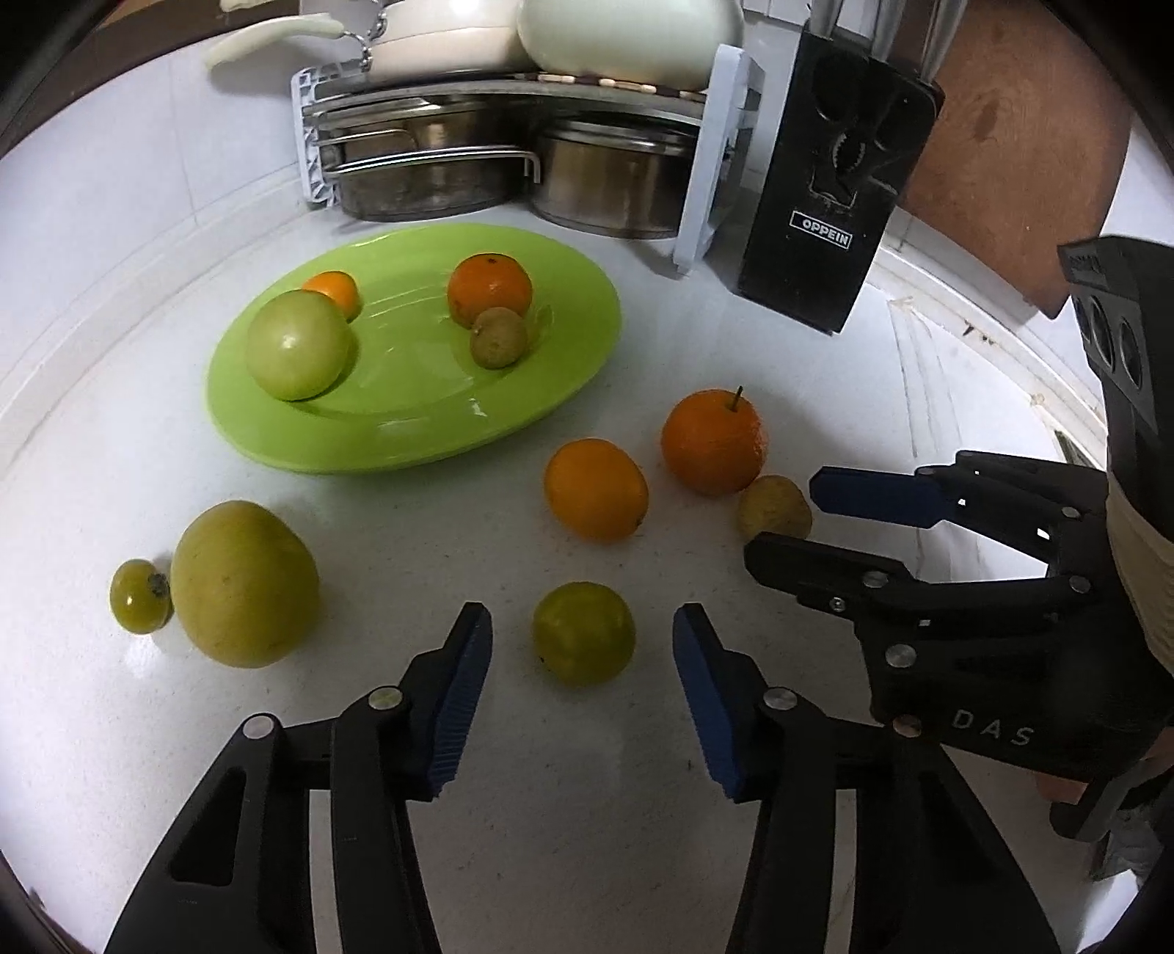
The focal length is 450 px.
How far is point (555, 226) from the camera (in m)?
0.326
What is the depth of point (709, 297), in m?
0.275
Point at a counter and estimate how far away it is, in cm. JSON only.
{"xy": [513, 843], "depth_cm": 9.9}
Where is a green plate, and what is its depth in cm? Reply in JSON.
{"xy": [573, 366], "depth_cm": 18.6}
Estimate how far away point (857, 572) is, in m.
0.106
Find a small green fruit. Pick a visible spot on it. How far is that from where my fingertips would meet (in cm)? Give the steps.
Where the fingertips would meet: pixel (581, 616), depth ≈ 13.1 cm
Small green fruit: pixel (582, 632), depth ≈ 11.6 cm
Ahead = object depth - fingertip depth = 11.6 - 13.1 = -1.5 cm
Right of the fingertips ≈ 0.1 cm
Down from the fingertips ≈ 0.1 cm
Distance = √(ahead² + right² + down²) = √((-1.5)² + 0.1² + 0.1²) = 1.5 cm
